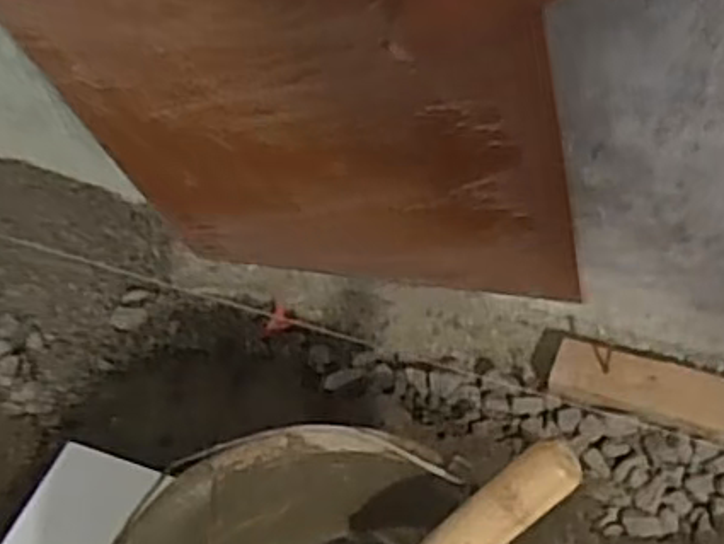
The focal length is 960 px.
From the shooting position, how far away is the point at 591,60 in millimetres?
668

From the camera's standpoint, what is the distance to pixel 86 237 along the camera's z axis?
1027 mm

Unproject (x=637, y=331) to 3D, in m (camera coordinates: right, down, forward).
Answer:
(0.261, 0.057, 0.886)

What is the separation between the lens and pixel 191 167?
82.5 centimetres

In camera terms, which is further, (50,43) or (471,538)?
(50,43)

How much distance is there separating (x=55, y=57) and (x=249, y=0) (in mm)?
200

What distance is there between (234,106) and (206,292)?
12.59 inches

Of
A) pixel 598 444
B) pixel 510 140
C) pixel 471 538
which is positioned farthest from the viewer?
pixel 598 444

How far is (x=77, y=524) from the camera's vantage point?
757mm

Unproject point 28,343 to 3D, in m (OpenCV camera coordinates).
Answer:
(-0.320, 0.069, 0.963)

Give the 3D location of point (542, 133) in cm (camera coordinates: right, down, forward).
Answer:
(12.7, -9.7, 66.7)

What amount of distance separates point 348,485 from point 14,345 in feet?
1.462

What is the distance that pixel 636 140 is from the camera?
712mm

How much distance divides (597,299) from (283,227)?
0.970 feet

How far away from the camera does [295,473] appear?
638 mm

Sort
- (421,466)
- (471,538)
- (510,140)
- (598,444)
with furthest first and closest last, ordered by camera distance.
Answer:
(598,444) → (510,140) → (421,466) → (471,538)

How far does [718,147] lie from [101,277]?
616 mm

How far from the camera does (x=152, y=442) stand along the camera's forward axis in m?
0.878

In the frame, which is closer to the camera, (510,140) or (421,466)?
(421,466)

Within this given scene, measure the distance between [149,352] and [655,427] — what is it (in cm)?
47.5

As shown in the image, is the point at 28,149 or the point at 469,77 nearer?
the point at 469,77

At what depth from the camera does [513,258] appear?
2.684 ft

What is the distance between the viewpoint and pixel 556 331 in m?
0.916
